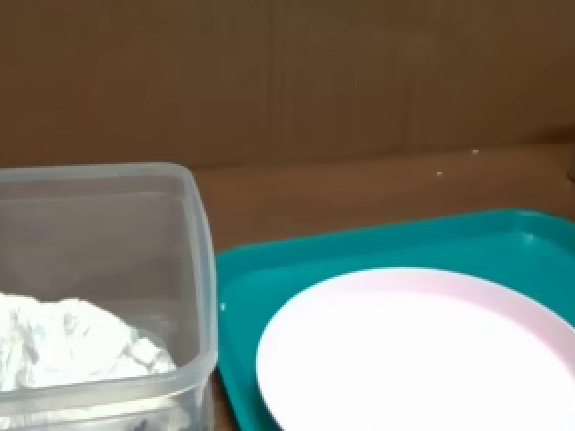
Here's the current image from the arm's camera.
Say the depth of pixel (302, 200). I need it in millimetres. Answer in JSON. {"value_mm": 568}
Next, the distance between pixel (340, 308) and pixel (254, 390). I need it in millimetres. Answer in JSON. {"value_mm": 81}
Which one's nearer, pixel (166, 302) or pixel (220, 248)? Answer in JSON. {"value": "pixel (166, 302)"}
Say the depth of pixel (254, 390). I need it in millimetres. Answer in JSON. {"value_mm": 348}
Report the point-to-point distance between pixel (220, 248) and pixel (166, 302). I need it in millimetres. Answer in JSON. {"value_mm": 103}
